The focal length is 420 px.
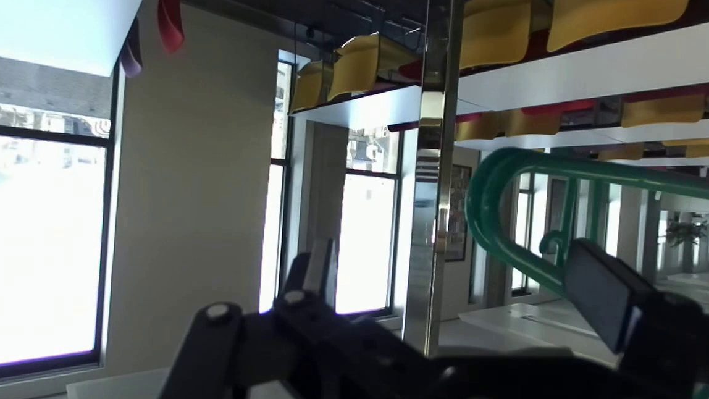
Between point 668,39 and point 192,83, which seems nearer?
point 668,39

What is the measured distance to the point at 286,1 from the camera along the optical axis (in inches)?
123.49

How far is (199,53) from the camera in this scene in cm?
339.4

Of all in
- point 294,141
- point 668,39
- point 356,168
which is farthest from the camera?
point 356,168

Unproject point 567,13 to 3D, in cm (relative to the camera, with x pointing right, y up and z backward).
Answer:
(82.1, 71.6, -161.7)

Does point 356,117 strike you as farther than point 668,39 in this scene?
Yes

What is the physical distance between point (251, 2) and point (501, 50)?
2.134 m

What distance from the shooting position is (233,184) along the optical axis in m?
3.623

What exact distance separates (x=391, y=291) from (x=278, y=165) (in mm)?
2084

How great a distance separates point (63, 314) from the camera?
3.191 meters

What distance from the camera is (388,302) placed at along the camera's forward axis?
5.060 m

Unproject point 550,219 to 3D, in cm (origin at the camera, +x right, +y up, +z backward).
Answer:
(315.6, -32.3, -673.0)

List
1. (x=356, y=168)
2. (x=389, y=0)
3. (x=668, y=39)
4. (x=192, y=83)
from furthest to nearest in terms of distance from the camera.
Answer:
(x=356, y=168), (x=192, y=83), (x=389, y=0), (x=668, y=39)

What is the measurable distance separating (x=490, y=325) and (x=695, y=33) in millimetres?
2989

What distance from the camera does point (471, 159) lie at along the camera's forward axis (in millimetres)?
5466

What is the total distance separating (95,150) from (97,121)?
0.703ft

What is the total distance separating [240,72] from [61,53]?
148.6 cm

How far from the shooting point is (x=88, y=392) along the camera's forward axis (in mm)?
2069

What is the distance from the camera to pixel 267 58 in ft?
12.197

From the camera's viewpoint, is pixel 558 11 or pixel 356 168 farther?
pixel 356 168

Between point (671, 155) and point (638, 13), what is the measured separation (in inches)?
149.08

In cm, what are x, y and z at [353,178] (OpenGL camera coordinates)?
(-0.8, 23.6, -468.2)

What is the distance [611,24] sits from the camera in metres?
1.434
